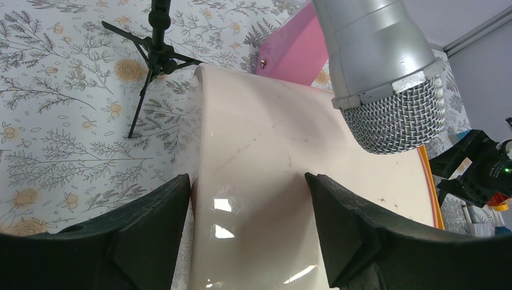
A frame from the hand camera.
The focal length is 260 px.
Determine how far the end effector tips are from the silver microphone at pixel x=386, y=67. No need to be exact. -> 9 centimeters away.
